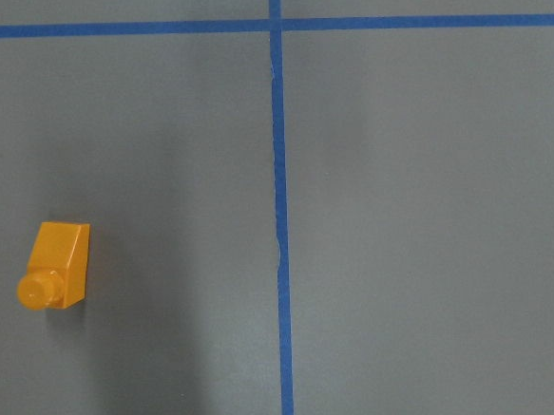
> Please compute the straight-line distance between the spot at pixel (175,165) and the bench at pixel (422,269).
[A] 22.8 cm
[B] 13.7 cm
[A]
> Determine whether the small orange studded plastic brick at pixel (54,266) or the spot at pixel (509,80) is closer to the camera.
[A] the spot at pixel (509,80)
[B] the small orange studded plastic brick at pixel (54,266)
[B]
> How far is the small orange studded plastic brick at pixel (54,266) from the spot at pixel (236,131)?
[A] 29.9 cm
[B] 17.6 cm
[B]
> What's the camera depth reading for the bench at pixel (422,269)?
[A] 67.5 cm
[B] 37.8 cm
[B]
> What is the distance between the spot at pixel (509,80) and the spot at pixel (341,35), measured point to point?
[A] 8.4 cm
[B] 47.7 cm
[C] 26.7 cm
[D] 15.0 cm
[D]
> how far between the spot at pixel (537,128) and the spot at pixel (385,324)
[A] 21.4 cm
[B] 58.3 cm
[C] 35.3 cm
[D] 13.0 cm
[A]
